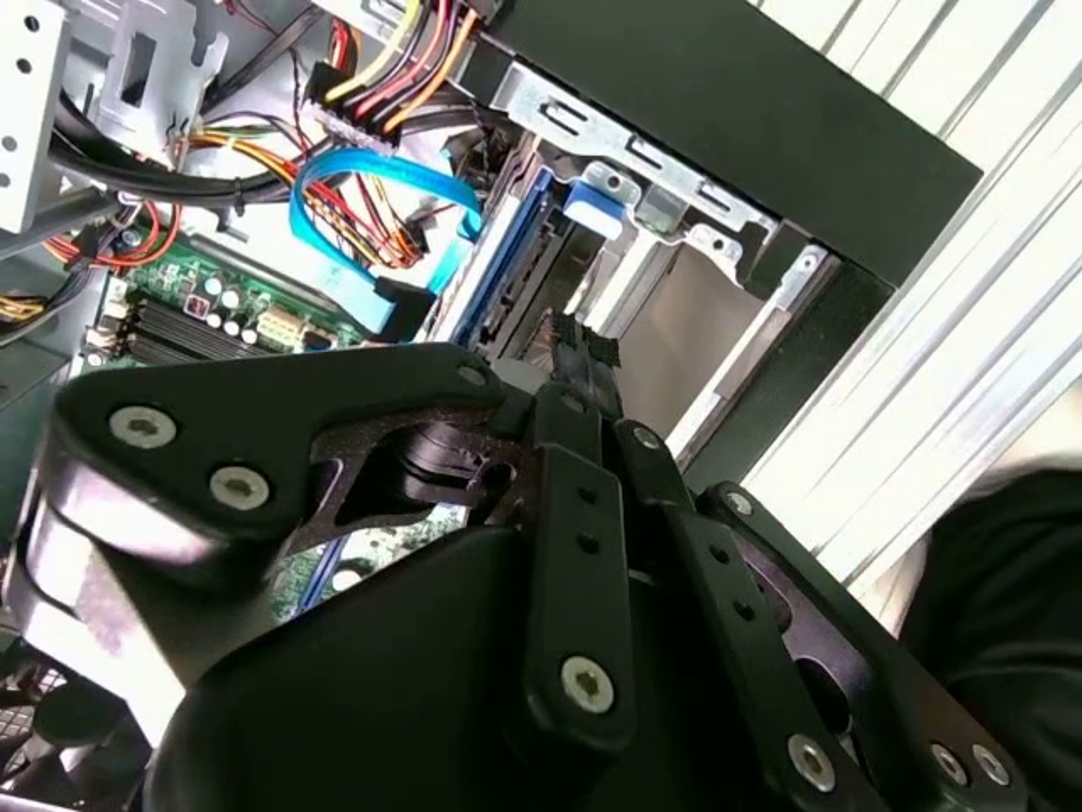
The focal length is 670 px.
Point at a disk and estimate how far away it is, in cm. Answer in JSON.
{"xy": [590, 207], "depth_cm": 18.6}
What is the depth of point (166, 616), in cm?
6.4
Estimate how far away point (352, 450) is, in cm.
9.6
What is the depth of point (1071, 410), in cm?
45.8
